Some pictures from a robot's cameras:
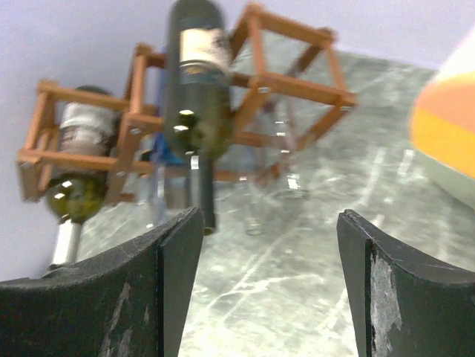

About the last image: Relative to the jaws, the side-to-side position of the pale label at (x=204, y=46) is 8.1 cm left.
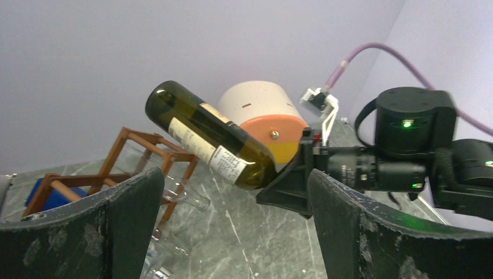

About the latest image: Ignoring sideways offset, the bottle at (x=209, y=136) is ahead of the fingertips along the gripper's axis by 14.9 cm.
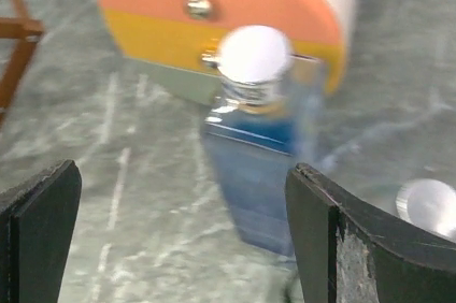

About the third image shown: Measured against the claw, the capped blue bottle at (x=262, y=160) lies right.
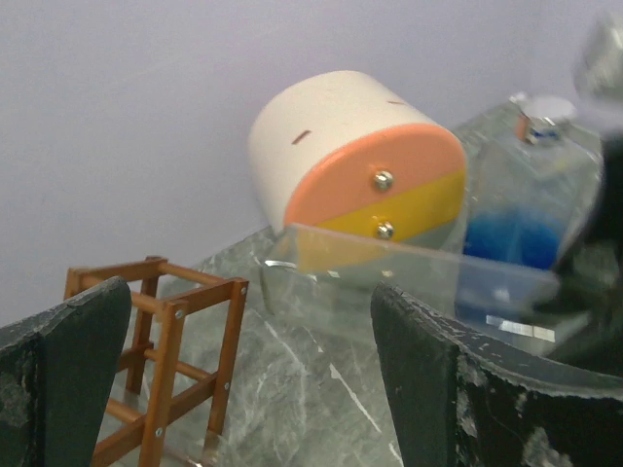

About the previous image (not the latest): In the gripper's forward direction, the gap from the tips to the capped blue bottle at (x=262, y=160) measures 6.3 cm.
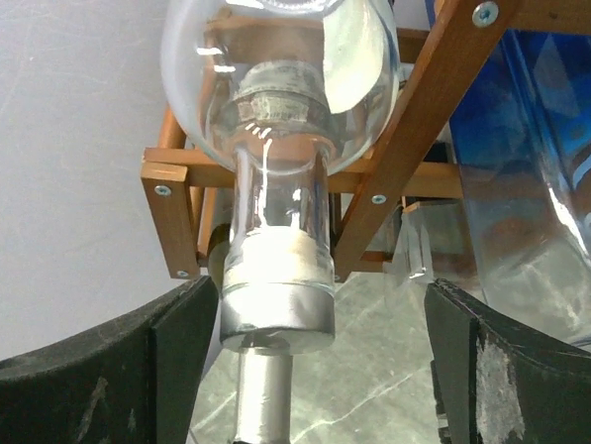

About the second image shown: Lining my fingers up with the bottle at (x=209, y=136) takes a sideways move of 4.8 cm left.
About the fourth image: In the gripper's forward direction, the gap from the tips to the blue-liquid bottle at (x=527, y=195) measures 14.9 cm.
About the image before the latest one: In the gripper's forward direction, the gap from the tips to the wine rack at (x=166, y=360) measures 6.0 cm.
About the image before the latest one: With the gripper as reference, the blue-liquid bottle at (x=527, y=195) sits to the right.
